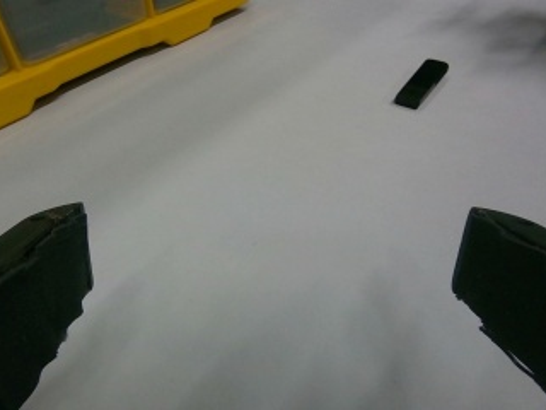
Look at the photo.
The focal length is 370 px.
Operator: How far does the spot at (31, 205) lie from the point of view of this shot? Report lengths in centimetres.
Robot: about 17.8 cm
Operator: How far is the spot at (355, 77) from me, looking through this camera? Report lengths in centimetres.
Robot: about 28.7 cm
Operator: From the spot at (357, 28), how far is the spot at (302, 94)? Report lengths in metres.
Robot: about 0.144 m
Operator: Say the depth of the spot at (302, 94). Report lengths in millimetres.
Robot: about 267 mm
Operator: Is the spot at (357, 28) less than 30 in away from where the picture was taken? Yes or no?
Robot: yes
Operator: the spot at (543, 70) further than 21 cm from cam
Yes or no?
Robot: yes
